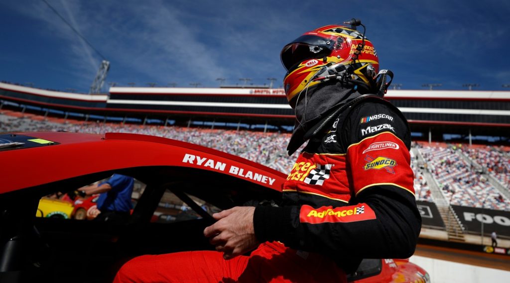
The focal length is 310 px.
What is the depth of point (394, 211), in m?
0.978
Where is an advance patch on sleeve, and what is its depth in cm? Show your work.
Location: (336, 214)
Opposite edges: (299, 215), (375, 213)
Size in the image = √((375 − 299)² + (215 − 213)²) = 76 px
Actual size ≈ 24.2 cm
Depth = focal length × actual size / size in the image = 310 × 24.2 / 76 = 98.7 cm
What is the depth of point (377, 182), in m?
1.018
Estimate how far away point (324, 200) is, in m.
1.195
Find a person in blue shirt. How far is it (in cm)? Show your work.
Location: (112, 197)
Opposite edges: (113, 174), (113, 221)
Size in the image = 221 − 174 = 47 px
Actual size ≈ 52.0 cm
Depth = focal length × actual size / size in the image = 310 × 52.0 / 47 = 343.0 cm
